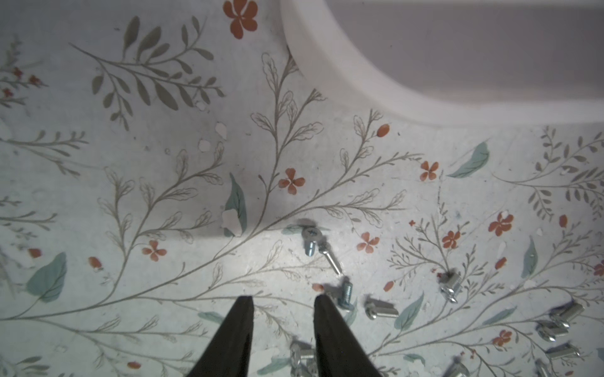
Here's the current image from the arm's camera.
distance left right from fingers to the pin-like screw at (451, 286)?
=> 11.2 centimetres to the right
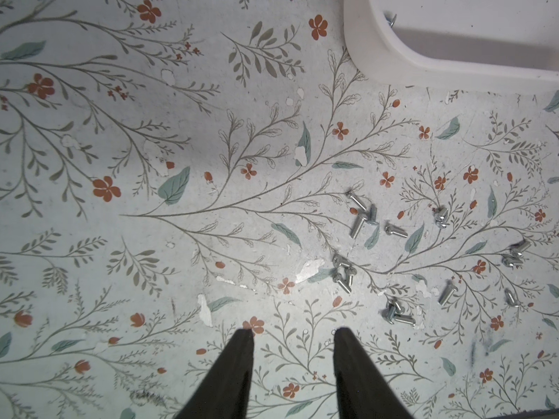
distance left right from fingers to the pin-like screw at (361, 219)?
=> 5.8 centimetres to the right
